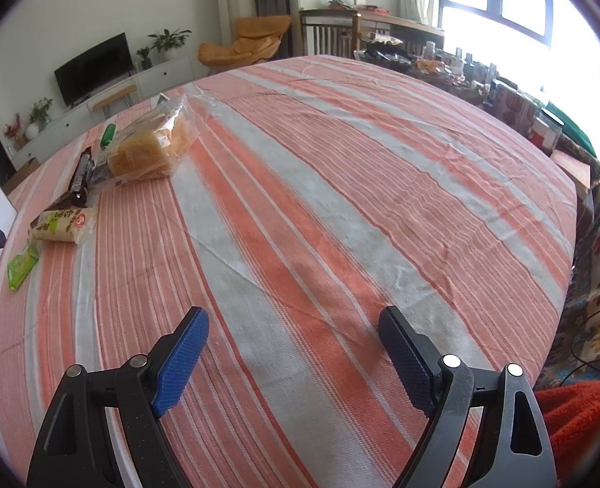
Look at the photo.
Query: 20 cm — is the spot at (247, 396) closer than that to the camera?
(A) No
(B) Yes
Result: (B) Yes
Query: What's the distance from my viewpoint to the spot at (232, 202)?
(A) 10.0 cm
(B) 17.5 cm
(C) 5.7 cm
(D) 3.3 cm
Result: (B) 17.5 cm
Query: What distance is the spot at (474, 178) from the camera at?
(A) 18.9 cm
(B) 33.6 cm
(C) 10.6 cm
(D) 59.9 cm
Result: (A) 18.9 cm
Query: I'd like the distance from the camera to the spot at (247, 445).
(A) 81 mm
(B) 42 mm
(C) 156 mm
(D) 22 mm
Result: (A) 81 mm
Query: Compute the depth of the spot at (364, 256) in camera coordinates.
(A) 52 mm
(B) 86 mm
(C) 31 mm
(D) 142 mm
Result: (D) 142 mm
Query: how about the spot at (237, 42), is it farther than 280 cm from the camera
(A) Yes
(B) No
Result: (B) No
